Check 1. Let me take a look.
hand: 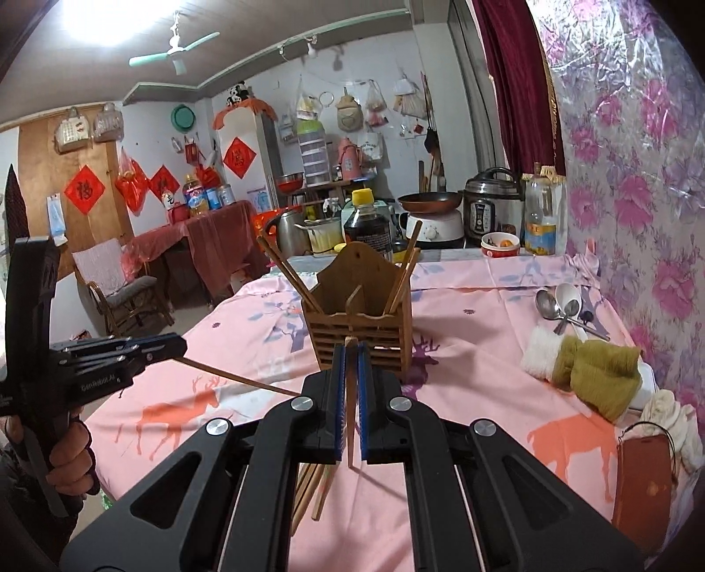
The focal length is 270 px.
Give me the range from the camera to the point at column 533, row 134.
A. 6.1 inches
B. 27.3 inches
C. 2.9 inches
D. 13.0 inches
B
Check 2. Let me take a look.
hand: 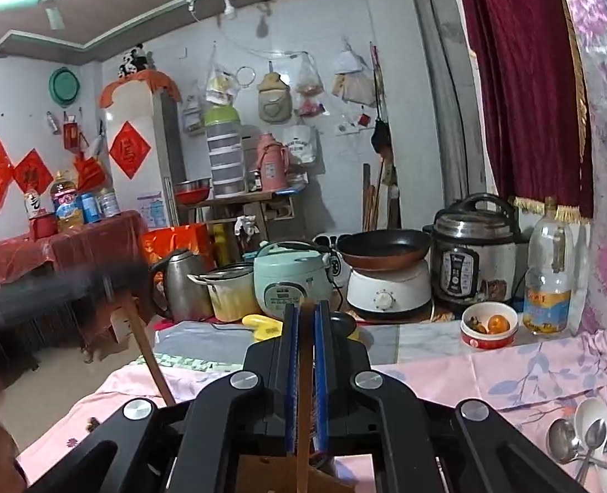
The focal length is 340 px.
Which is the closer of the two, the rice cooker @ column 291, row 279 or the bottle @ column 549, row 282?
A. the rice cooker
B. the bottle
B
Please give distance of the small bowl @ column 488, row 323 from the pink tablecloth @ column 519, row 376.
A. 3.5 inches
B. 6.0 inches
B
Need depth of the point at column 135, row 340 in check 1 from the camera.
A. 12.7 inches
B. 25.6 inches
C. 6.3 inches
C
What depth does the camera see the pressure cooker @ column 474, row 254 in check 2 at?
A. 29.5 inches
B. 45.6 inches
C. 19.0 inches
A
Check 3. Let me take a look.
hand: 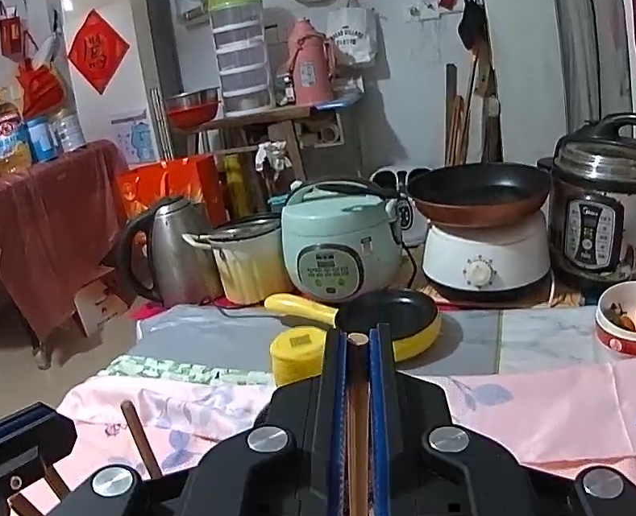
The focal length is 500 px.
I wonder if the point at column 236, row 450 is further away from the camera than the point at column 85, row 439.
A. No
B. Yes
A
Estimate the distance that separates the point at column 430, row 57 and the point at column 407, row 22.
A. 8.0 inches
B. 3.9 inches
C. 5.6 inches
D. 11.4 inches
A
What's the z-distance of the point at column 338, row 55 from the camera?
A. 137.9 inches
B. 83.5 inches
B
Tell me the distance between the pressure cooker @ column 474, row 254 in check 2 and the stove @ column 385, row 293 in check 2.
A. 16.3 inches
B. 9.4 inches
B
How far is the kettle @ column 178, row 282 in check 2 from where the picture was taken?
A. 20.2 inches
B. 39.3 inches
B
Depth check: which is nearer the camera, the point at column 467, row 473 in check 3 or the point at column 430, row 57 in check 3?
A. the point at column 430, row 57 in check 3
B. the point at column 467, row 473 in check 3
B
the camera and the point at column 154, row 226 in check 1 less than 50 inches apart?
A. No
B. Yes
A
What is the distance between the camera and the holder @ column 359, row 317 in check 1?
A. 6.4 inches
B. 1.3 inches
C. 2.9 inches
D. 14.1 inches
D
